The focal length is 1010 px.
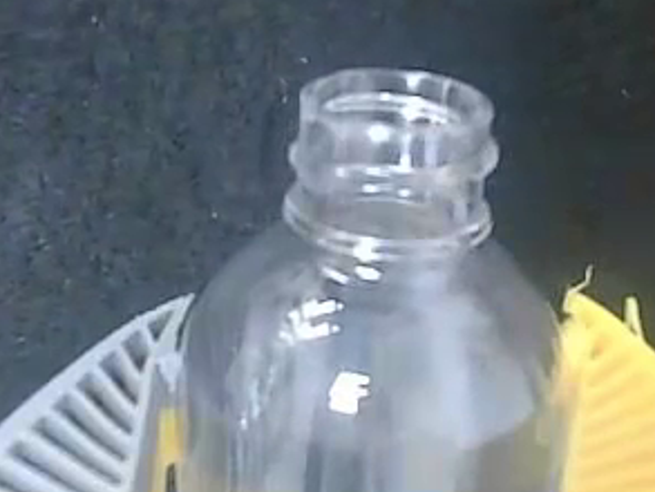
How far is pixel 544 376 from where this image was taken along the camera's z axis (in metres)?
0.112

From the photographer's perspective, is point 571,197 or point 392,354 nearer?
point 392,354

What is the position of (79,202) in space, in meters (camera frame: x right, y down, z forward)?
(-0.039, -0.007, 0.162)

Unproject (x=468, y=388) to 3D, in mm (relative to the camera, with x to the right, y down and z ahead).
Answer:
(15, 15, 108)

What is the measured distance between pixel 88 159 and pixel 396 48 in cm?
5.1

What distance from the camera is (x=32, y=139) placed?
0.159 m

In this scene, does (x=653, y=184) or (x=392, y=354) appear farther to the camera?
(x=653, y=184)

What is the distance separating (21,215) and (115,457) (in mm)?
70

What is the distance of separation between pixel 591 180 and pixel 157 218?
70 millimetres

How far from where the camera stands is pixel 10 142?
0.522 feet

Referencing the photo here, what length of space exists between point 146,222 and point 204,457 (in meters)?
0.058

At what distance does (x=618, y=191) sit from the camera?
0.532 ft

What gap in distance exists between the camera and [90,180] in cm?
16.1

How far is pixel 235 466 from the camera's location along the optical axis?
0.369ft

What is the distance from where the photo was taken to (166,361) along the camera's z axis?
0.117 meters

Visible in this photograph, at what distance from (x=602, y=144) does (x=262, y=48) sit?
56 mm

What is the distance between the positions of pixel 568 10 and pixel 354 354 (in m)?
0.074

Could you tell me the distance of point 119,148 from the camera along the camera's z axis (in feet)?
0.524

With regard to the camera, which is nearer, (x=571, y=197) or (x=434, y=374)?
(x=434, y=374)

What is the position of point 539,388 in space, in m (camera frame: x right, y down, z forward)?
(0.023, 0.015, 0.111)

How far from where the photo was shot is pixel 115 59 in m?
0.156
